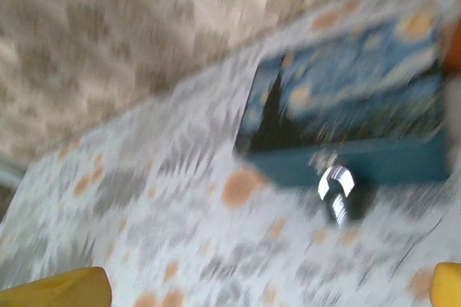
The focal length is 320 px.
Input: How far ahead along the tool axis is the blue tin near (355, 96) from the TCP in mm?
Output: roughly 182 mm
Input: Lateral shift needed to align the end effector with the blue tin near (355, 96) in mm?
Output: right: 70 mm
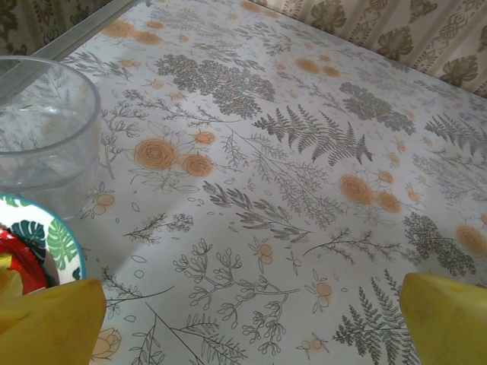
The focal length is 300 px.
Input: How far ahead along the tool axis is the cup near (49, 102) from the TCP in mm?
Output: roughly 138 mm
Input: Lateral shift needed to align the end effector with the cup near (49, 102) in mm?
Output: left: 139 mm
